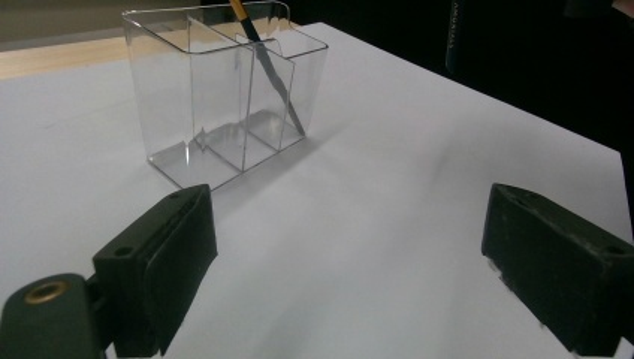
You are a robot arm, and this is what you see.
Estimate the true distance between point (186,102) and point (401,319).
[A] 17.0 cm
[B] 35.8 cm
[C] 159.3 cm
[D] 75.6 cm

A

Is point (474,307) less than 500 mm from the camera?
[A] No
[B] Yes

B

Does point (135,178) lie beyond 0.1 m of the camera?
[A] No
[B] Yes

B

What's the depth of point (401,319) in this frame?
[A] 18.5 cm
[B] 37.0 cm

A

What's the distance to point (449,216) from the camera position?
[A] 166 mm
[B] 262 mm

B

